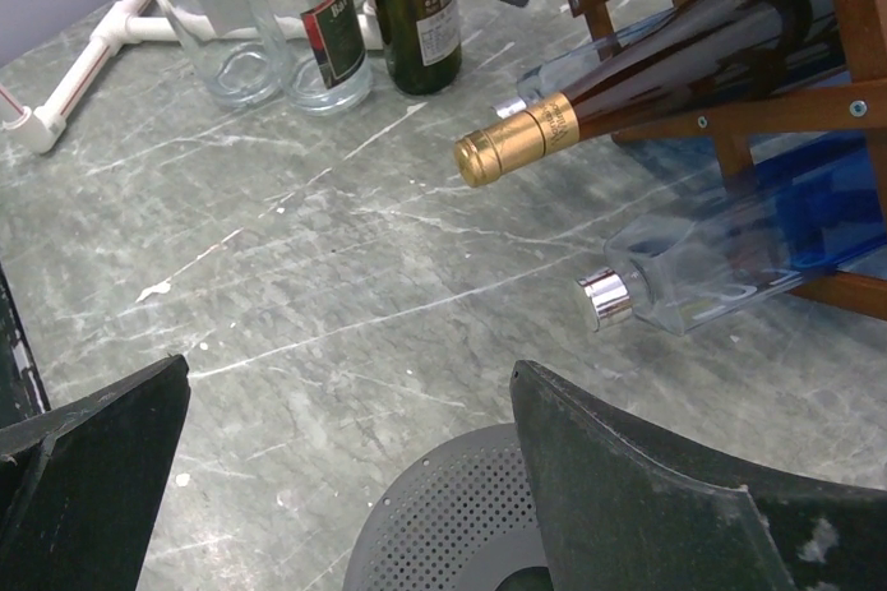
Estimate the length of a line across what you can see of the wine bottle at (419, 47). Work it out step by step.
Physical size: about 7.1 cm
Edges: (384, 47), (461, 47)
Apparent size = 461 - 384 = 77 px
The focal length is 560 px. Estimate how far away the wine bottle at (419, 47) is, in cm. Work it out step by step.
Distance from the camera = focal length * physical size / apparent size = 560 * 7.1 / 77 = 51.6 cm
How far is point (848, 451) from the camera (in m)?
0.320
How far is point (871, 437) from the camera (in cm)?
32.2
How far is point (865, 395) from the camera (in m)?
0.333
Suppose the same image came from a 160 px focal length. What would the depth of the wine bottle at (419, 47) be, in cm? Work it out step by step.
Distance from the camera = focal length * physical size / apparent size = 160 * 7.1 / 77 = 14.8 cm
